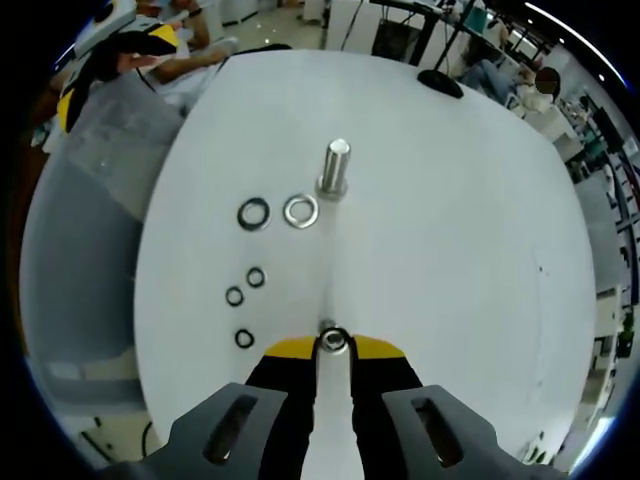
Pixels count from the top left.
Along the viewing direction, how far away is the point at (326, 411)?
The depth is 6 inches.
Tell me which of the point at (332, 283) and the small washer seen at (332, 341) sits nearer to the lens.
The small washer seen at (332, 341) is closest.
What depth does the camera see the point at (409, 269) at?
8 inches.
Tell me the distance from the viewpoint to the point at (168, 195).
The camera is 8 inches from the point at (168, 195).
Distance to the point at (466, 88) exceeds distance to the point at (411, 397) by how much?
About 12 inches.
